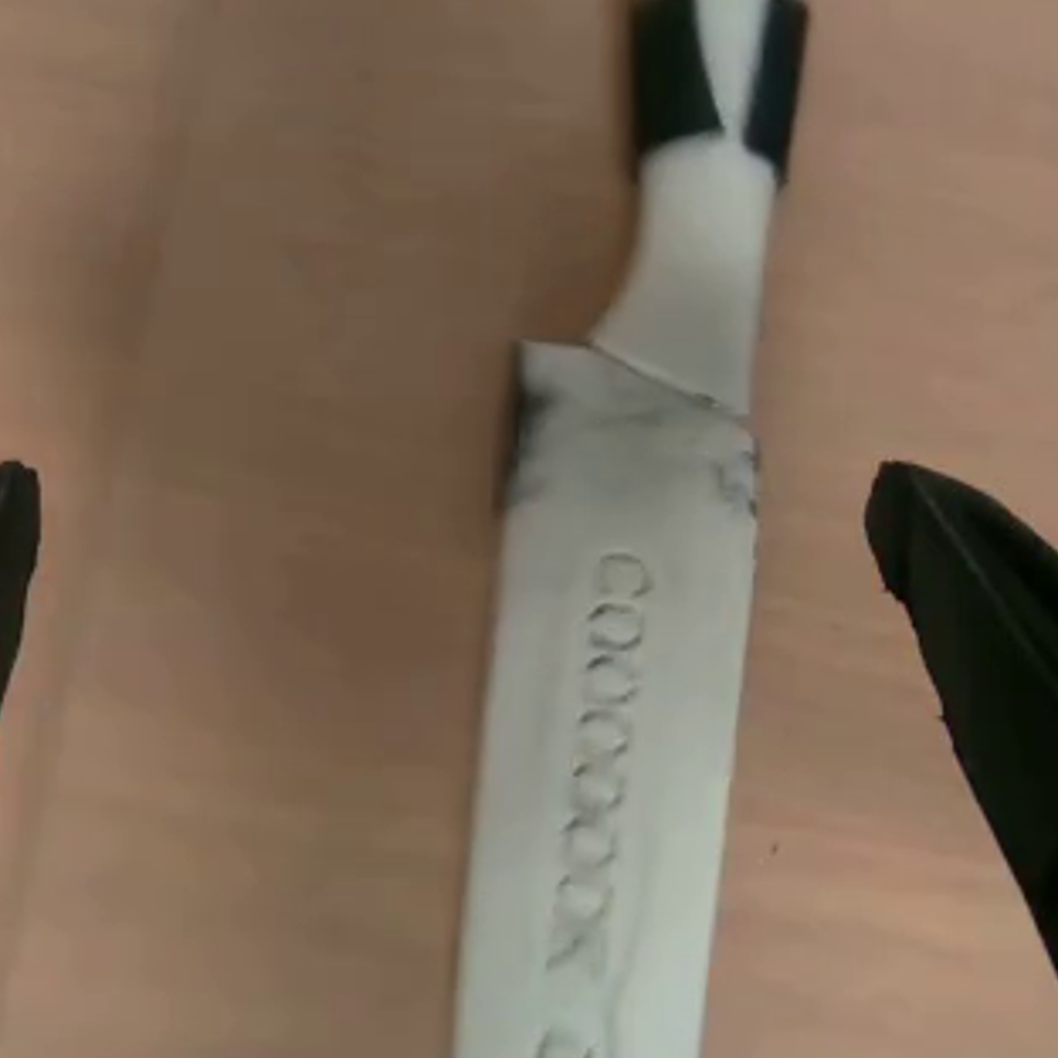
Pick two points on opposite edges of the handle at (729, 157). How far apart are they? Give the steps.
True size ≈ 3.1 cm
Endpoints: (639, 148), (784, 164)
Size in pixels = √((784 − 639)² + (164 − 148)²) = 146 px
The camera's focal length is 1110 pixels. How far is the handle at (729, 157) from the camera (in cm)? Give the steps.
Depth = focal length × true size ÷ size in pixels = 1110 × 3.1 ÷ 146 = 23.6 cm
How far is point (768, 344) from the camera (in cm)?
24.1
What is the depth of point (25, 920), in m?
0.214
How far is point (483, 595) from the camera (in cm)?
22.9
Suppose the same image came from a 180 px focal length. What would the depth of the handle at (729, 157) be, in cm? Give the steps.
Depth = focal length × true size ÷ size in pixels = 180 × 3.1 ÷ 146 = 3.8 cm
